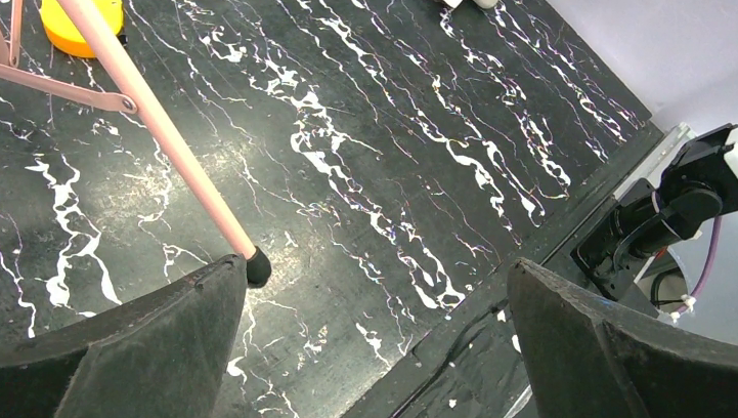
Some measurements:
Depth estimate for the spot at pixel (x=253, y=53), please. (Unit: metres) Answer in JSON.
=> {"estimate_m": 0.441}
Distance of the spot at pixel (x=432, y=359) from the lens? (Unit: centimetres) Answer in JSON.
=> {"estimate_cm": 36.9}
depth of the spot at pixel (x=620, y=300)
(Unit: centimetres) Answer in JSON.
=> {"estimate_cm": 46.7}
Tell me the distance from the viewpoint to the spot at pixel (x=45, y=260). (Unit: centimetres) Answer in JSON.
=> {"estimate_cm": 30.0}
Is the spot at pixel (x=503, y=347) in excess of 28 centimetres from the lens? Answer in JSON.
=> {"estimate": true}
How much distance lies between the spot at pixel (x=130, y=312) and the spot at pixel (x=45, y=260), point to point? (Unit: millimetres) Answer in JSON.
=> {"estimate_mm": 264}
